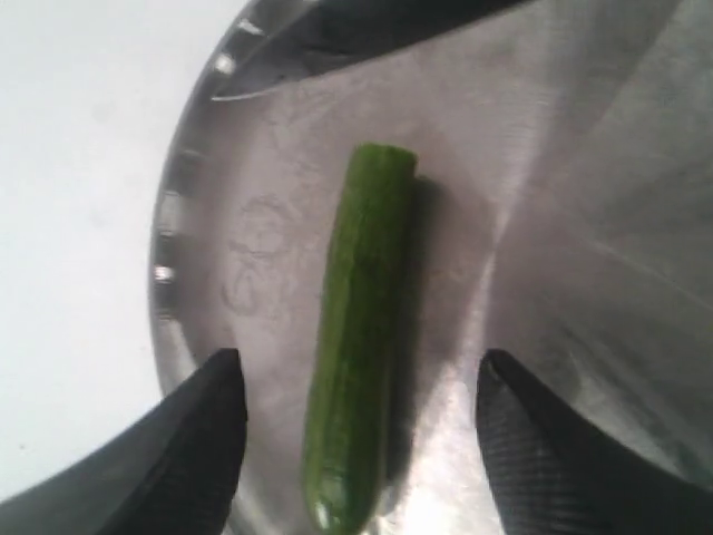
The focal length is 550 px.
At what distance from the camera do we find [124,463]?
0.07m

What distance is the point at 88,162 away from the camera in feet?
0.84

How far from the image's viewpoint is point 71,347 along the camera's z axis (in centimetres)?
25.0

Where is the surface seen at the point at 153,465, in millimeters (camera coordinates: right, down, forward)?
(-28, 31, 77)

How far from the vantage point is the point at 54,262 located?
260mm

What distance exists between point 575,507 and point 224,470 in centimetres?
6.8

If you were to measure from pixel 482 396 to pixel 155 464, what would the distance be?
0.07 meters

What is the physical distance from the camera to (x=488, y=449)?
121 mm

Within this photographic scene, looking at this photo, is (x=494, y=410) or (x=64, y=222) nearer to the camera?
(x=494, y=410)

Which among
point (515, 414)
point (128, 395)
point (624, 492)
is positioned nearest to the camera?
point (624, 492)

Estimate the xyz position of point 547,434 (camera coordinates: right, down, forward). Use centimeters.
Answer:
(3.0, 3.0, 8.7)

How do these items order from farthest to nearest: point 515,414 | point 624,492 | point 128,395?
point 128,395
point 515,414
point 624,492

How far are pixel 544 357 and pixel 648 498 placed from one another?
2.83 inches

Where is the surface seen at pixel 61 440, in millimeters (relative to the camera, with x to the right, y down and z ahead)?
(-129, 87, 245)

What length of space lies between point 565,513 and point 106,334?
21.1 centimetres

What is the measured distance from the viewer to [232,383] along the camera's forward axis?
11.5 centimetres

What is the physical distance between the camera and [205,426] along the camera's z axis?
0.10m

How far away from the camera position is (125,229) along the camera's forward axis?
24.5cm

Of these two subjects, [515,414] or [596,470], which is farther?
[515,414]

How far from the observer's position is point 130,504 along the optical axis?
69 millimetres

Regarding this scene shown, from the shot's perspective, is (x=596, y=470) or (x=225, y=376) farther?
(x=225, y=376)

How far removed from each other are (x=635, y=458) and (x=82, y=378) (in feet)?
0.76
